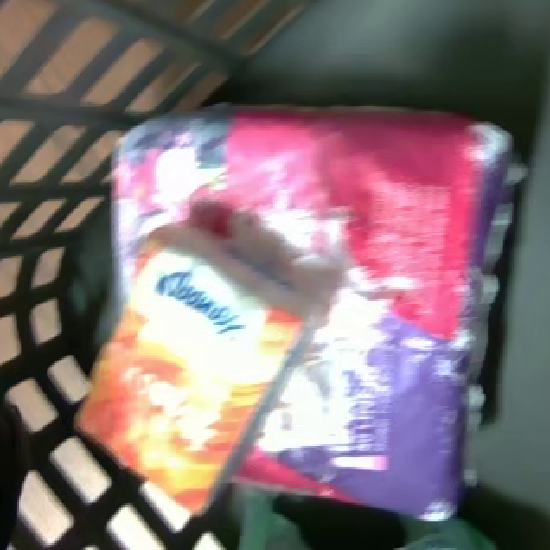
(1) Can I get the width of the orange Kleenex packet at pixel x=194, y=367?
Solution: 5.2cm
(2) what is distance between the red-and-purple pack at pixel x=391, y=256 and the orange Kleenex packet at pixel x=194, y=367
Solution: 6.6cm
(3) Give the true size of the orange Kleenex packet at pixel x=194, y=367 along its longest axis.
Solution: 7.4cm
